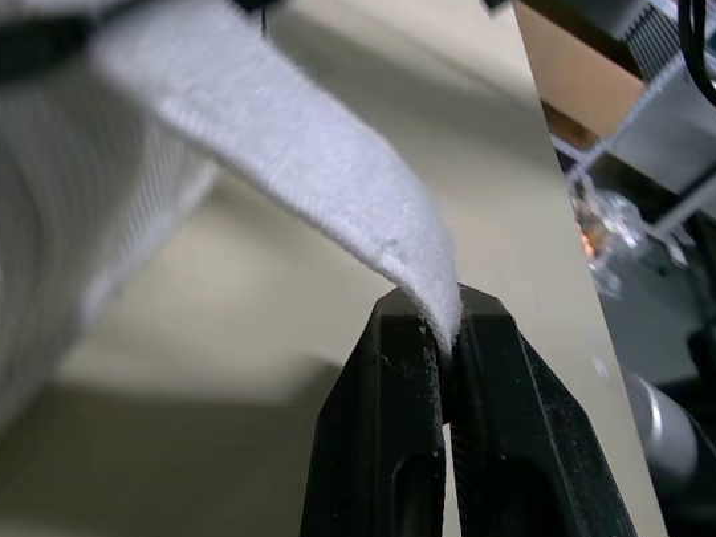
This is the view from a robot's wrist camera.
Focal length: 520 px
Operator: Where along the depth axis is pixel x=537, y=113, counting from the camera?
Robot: 0.255 m
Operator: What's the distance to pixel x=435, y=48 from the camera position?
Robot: 0.247 m
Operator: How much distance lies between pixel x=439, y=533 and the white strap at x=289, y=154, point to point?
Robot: 0.050 m
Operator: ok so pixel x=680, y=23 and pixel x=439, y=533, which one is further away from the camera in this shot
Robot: pixel x=680, y=23
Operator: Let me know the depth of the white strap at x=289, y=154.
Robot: 0.059 m
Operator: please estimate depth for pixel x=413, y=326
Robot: 0.071 m
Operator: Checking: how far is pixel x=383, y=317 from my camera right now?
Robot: 0.073 m
